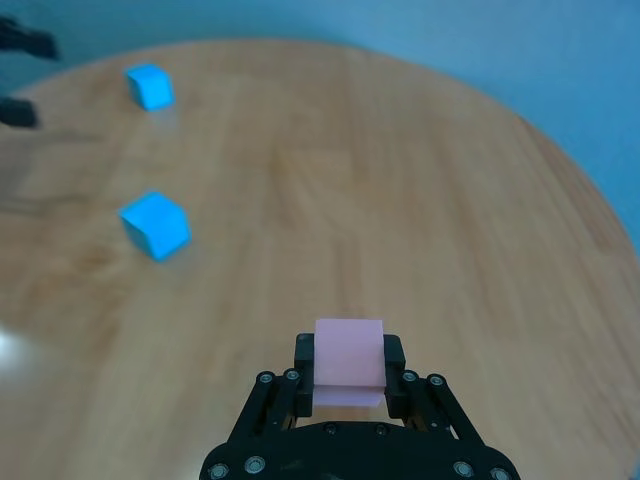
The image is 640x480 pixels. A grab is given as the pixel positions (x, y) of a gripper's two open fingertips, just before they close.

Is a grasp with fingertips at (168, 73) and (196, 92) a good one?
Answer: No

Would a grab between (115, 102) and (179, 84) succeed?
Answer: Yes

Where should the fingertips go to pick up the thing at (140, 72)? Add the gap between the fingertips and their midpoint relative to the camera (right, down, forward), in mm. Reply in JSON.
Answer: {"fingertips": [[118, 104], [178, 84]], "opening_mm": 67, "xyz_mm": [-175, -152, 403]}

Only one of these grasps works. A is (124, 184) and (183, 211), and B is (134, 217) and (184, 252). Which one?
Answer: B

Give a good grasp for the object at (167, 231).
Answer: [[99, 254], [213, 216]]

